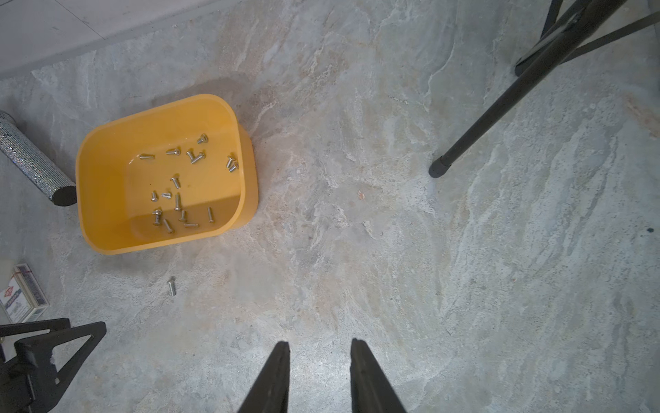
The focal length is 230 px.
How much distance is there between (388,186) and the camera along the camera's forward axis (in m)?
0.305

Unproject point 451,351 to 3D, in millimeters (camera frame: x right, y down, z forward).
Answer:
(162, 152, 284)

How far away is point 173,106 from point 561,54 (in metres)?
0.378

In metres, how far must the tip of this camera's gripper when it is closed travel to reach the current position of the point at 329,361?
0.251

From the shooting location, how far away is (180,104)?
296 millimetres

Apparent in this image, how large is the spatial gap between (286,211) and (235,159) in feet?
0.353

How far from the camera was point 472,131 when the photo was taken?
222 mm

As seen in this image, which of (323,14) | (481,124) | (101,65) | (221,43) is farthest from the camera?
(101,65)

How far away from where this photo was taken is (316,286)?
12.54 inches

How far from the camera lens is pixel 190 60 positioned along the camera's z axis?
1.222 feet

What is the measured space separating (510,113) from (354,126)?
18.7cm

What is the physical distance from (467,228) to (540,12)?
0.844 feet

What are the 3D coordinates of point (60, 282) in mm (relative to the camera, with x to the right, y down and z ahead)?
(-458, 104, 406)

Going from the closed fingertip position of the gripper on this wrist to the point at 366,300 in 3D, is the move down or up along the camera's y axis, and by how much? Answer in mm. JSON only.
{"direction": "down", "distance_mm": 50}

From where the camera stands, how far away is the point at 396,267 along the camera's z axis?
0.984 ft

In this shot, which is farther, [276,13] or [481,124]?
[276,13]

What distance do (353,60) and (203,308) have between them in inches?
15.74

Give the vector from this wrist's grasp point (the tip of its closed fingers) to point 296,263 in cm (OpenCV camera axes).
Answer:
(-3.4, 0.9, 23.0)

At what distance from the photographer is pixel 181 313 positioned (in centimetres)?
35.6

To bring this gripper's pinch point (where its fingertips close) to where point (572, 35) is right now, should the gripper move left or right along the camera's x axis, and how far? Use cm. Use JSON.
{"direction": "right", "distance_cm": 15.6}

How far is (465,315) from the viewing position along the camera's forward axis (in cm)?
28.2

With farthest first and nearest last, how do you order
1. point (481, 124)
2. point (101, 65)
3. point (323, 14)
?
point (101, 65) > point (323, 14) > point (481, 124)

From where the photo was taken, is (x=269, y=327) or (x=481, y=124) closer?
(x=481, y=124)

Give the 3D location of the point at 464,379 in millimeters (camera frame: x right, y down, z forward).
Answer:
(175, 182, 280)

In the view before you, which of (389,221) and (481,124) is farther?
(389,221)

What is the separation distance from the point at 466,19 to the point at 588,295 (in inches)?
13.34

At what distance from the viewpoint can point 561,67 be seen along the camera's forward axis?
0.273m
